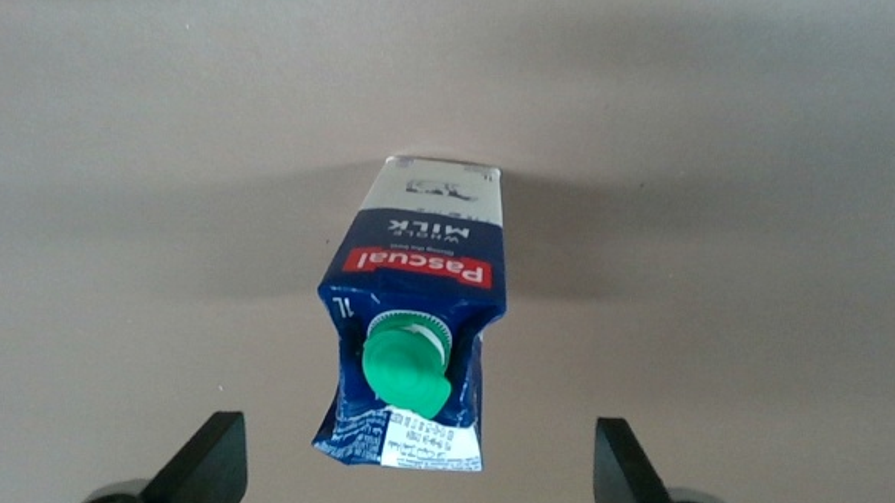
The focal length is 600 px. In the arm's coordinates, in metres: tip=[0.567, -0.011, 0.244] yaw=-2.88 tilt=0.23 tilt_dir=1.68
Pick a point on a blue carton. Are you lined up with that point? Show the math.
Blue carton: pixel (411, 289)
Where the gripper would land: (431, 374)
Gap right in the picture: about -0.007 m
Gap up in the picture: about 0.023 m
Picture right, in the arm's axes = (cos(yaw), sin(yaw)) = (cos(-2.88), sin(-2.88)) = (-0.966, -0.259)
Picture up, in the arm's axes = (-sin(yaw), cos(yaw)) = (0.259, -0.966)
Move = gap right * picture right + gap up * picture up = -0.007 * (-0.966, -0.259) + 0.023 * (0.259, -0.966) = (0.013, -0.020) m
New position = tip + move = (0.567, -0.011) + (0.013, -0.020) = (0.580, -0.031) m
Length of the move = sqrt(0.013^2 + (-0.020)^2) = 0.024 m
Lined up (within 0.02 m)? 0.024 >= 0.02, so no
